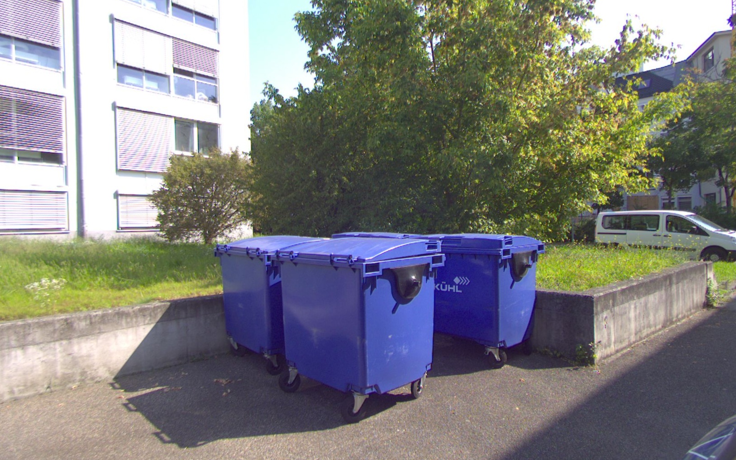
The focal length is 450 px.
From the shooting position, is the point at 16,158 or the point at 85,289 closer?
the point at 85,289

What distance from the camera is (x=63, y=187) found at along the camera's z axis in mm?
14399

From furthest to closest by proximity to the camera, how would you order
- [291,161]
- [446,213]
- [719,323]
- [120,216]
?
[120,216], [291,161], [446,213], [719,323]

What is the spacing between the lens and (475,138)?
8606 mm

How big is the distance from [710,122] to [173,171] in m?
39.1

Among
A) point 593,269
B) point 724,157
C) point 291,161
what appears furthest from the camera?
point 724,157

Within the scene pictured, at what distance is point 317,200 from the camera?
9.94m

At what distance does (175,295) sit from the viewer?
5.23 metres

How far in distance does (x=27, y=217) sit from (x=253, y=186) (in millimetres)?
8590

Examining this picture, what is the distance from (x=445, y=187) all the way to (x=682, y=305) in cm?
454

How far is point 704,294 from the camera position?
8.23m

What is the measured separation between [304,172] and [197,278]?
352 cm

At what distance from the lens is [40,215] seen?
13.9 m

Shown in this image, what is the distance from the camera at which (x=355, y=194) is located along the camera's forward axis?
9820mm

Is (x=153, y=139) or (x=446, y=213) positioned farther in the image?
(x=153, y=139)

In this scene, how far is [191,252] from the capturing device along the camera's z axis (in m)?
11.0

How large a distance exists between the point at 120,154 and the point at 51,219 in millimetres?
3200

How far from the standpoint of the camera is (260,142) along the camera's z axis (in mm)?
9675

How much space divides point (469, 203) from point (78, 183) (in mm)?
13278

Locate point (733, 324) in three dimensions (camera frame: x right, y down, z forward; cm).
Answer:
(521, 130, 678)

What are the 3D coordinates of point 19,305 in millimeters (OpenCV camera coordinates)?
(-3645, 759, 4498)

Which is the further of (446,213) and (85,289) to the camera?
(446,213)

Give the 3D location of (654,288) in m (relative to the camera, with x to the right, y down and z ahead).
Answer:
(3.78, 0.74, 6.20)
